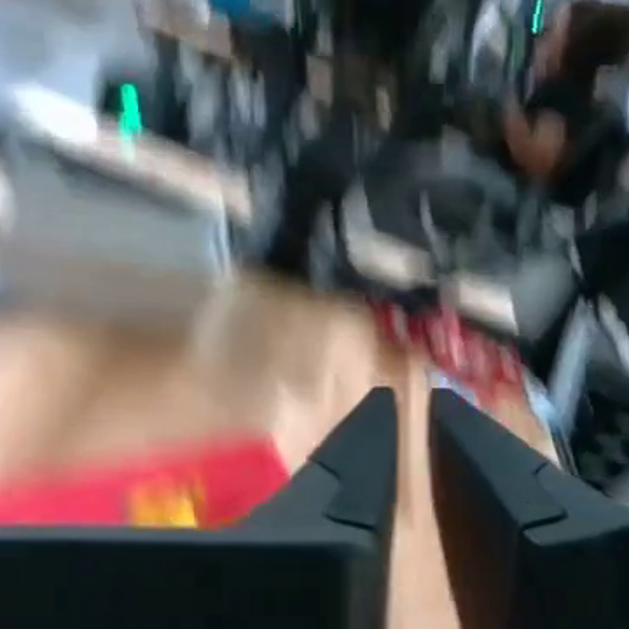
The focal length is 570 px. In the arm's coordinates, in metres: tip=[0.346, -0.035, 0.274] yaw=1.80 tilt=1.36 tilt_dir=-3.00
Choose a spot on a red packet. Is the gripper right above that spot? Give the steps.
Red packet: pixel (196, 488)
Where the gripper would land: below the picture
Offset right in the picture ≈ -0.025 m
Offset up in the picture ≈ 0.170 m
Picture right, in the arm's axes = (cos(yaw), sin(yaw)) = (cos(1.80), sin(1.80)) = (-0.227, 0.974)
Picture up, in the arm's axes = (-sin(yaw), cos(yaw)) = (-0.974, -0.227)
Move = offset right × picture right + offset up × picture up = -0.025 × (-0.227, 0.974) + 0.170 × (-0.974, -0.227) = (-0.160, -0.063) m
New position = tip + move = (0.346, -0.035) + (-0.160, -0.063) = (0.186, -0.098) m
Length of the move = √((-0.160)² + (-0.063)²) = 0.172 m
Lined up (within 0.02 m)? 0.172 ≥ 0.02, so no
